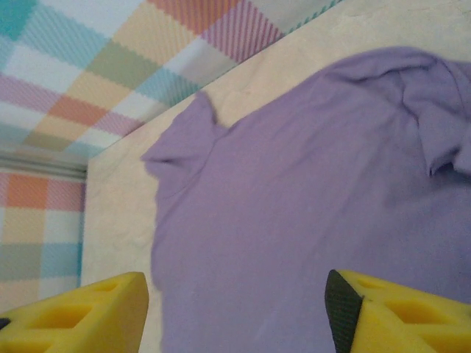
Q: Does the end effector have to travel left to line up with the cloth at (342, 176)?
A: No
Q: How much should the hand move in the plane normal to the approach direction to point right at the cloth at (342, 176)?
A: Right by 4.7 inches; down by 2.6 inches
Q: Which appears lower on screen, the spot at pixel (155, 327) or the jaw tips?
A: The spot at pixel (155, 327)
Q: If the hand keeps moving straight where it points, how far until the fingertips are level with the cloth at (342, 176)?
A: 8.6 inches
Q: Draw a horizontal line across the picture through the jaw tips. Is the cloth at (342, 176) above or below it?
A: Above
